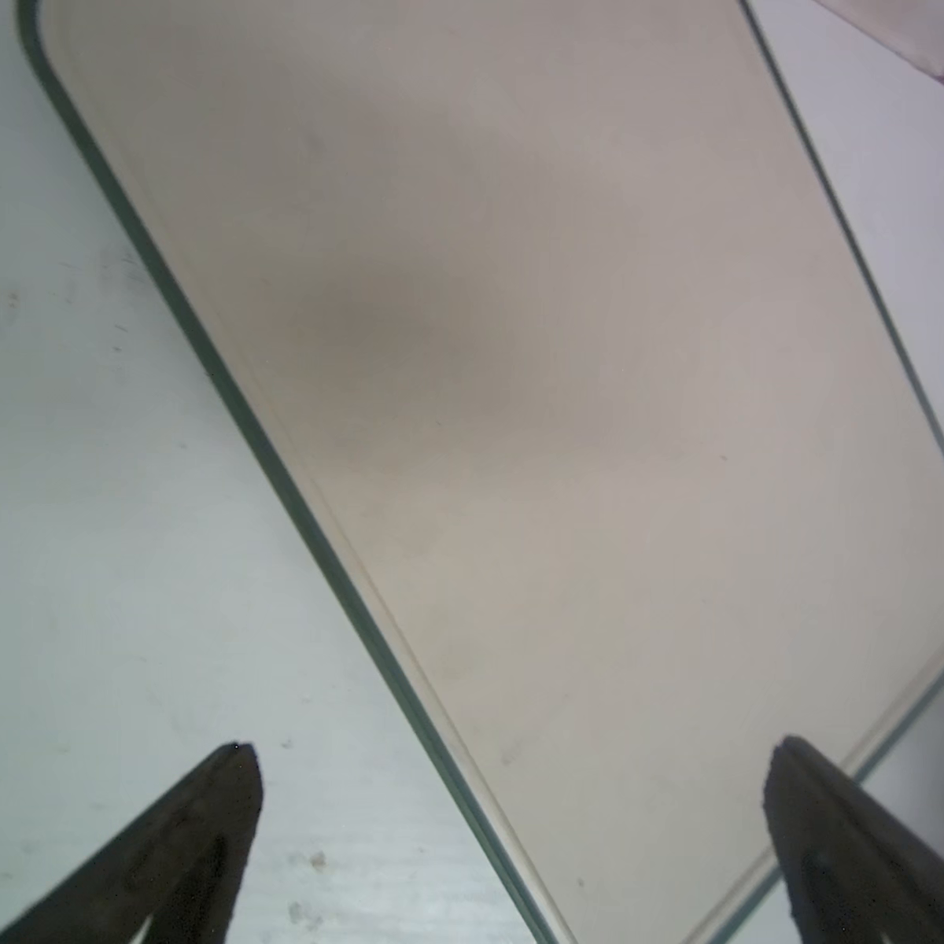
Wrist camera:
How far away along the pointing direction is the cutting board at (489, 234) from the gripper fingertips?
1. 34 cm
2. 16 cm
2
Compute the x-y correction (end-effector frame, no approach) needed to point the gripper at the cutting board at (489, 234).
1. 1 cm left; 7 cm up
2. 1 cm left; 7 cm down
1
